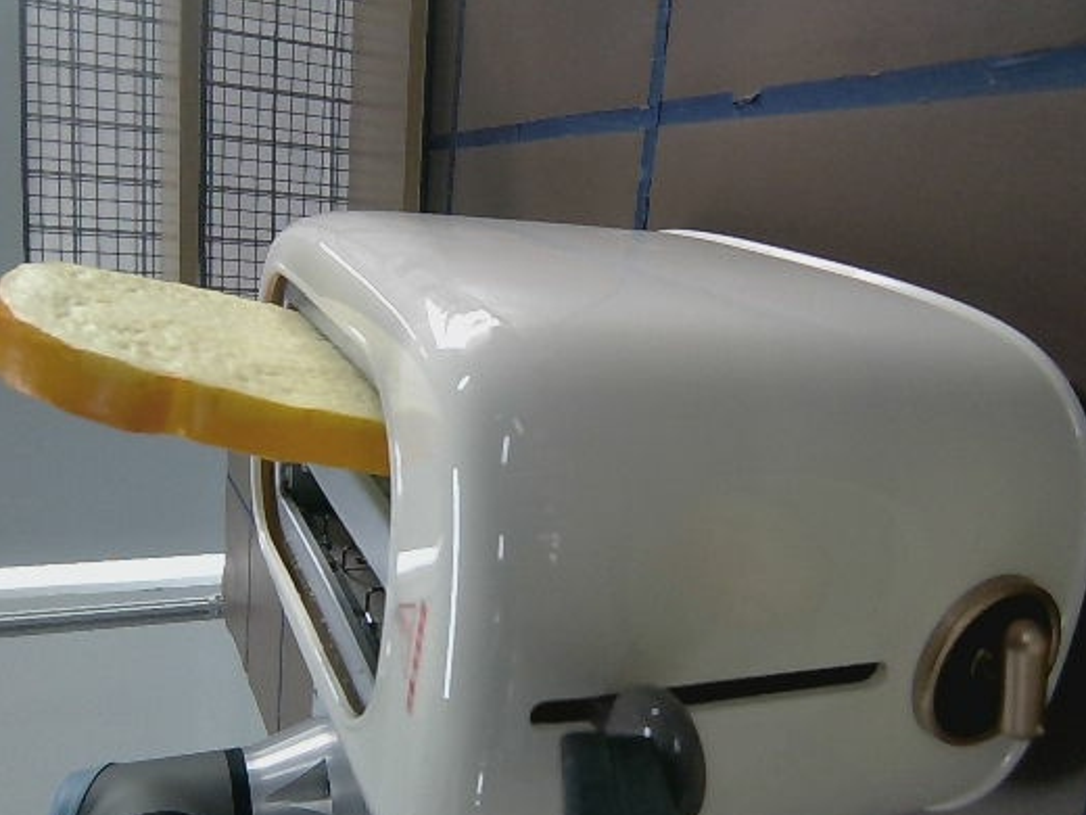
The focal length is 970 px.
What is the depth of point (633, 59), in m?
0.419
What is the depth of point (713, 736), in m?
0.181
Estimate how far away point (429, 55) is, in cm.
65.1
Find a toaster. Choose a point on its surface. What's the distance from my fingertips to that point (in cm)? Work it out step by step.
Where the fingertips would meet: at (610, 802), depth ≈ 16.0 cm
Toaster: at (771, 485), depth ≈ 17.6 cm
Forward = object depth - fingertip depth = 17.6 - 16.0 = 1.6 cm
Right of the fingertips ≈ 3.1 cm
Down from the fingertips ≈ -5.1 cm
Straight-line distance = √(forward² + right² + down²) = √(1.6² + 3.1² + (-5.1)²) = 6.2 cm
